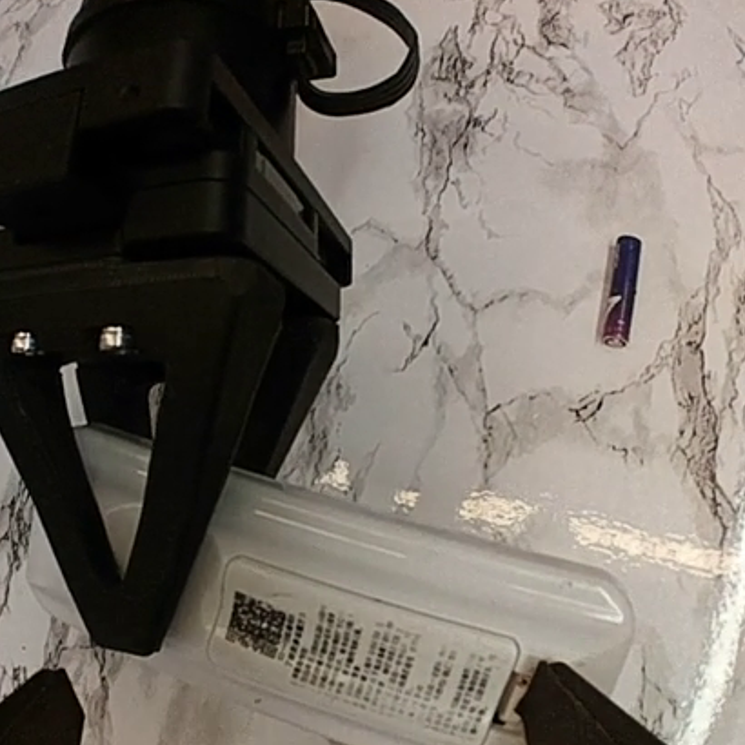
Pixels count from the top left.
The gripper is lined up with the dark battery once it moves 122 millimetres right and 45 millimetres up.
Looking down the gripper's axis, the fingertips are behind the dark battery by 144 millimetres.
